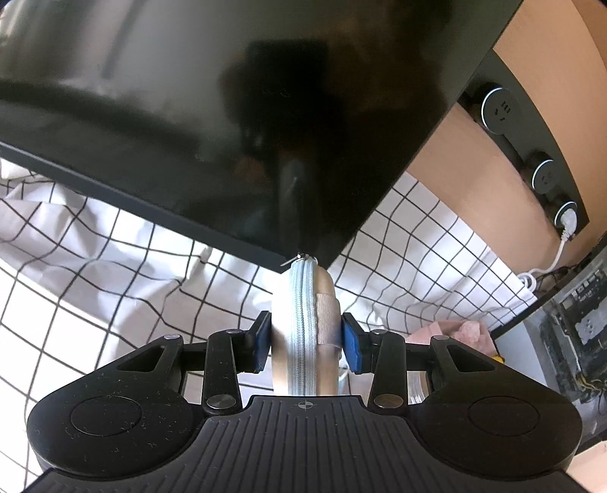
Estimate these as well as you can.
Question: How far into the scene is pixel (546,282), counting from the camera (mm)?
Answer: 465 millimetres

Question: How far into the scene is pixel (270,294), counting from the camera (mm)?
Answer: 326 millimetres

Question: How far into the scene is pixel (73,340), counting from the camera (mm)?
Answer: 150 millimetres

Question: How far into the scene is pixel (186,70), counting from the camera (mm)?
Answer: 147 millimetres

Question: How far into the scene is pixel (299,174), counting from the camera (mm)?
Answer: 202 millimetres

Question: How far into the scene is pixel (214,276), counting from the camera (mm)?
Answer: 291 millimetres

